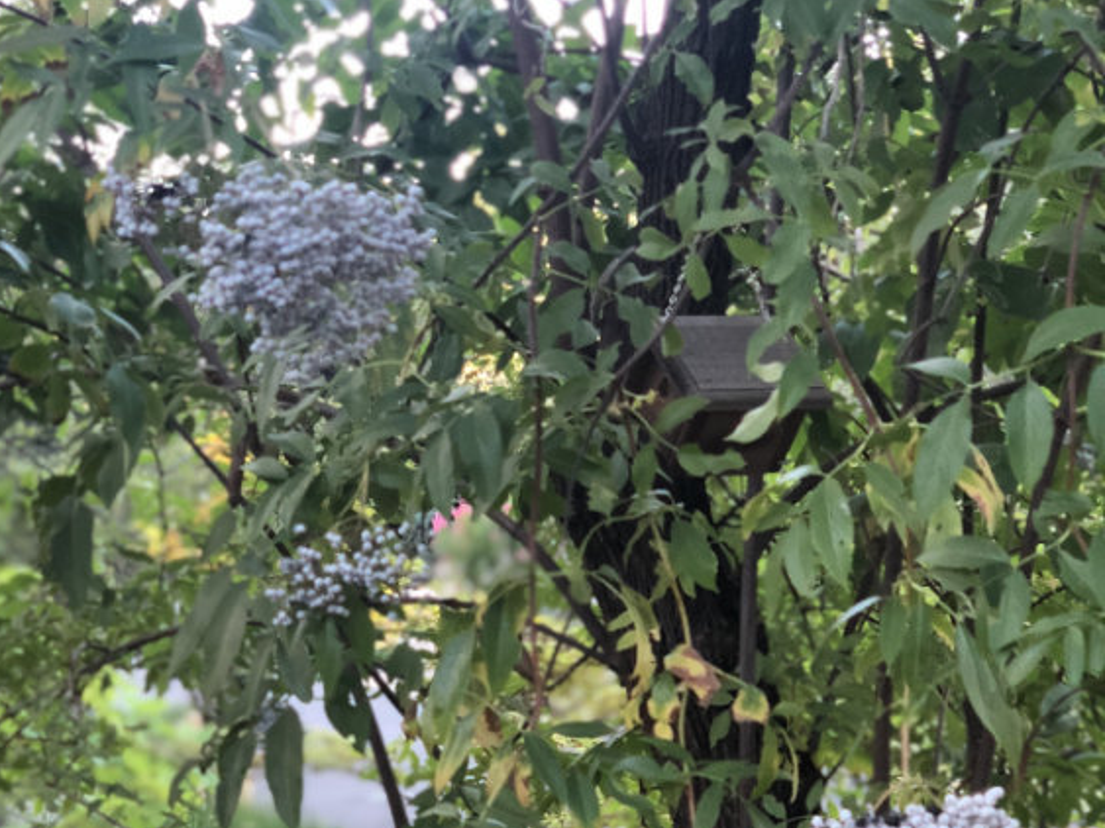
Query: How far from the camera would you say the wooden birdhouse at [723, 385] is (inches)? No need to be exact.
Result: Somewhere near 74 in.
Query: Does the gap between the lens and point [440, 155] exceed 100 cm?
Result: yes
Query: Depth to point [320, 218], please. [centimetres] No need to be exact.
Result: Roughly 165 cm from the viewpoint.
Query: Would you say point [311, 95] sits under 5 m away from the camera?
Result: yes
